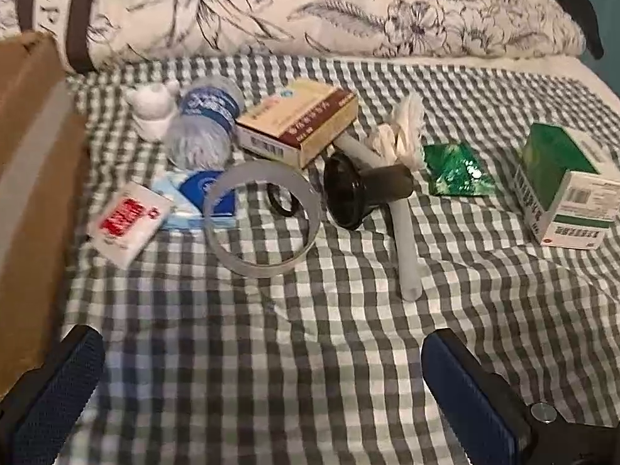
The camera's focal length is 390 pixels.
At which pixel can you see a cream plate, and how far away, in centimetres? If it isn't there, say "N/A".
N/A

Give the pixel coordinates of a green packet. If it isn't there, say "N/A".
(456, 170)

Can you see a red-white sachet?
Yep.

